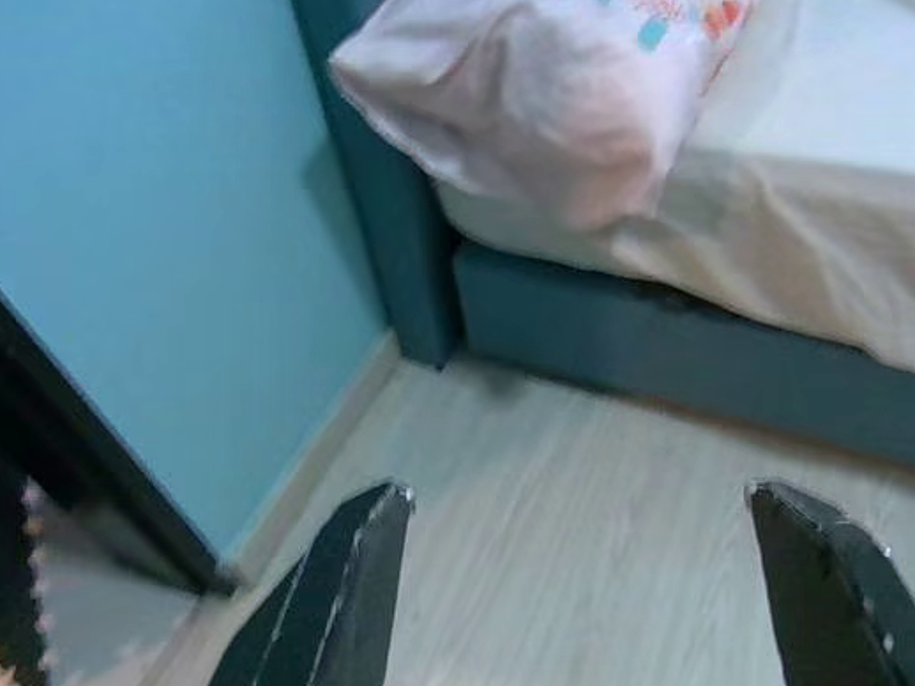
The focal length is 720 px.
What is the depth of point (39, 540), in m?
1.045
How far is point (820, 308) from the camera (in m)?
0.768
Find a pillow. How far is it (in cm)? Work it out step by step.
Pixel: (546, 85)
Edges: (347, 96), (702, 96)
Size in the image = 702 - 347 = 355 px
True size ≈ 34.9 cm
Distance = focal length * true size / size in the image = 720 * 34.9 / 355 = 70.8 cm
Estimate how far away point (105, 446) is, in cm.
72.5
